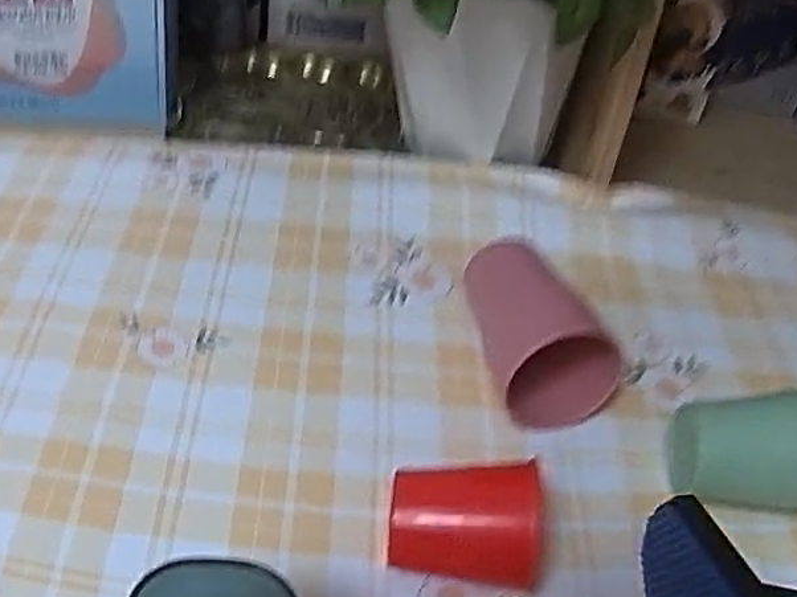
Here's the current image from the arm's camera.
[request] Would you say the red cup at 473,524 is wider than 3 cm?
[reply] Yes.
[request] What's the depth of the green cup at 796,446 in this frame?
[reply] Around 36.9 cm.
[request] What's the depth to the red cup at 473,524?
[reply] Around 33.6 cm.
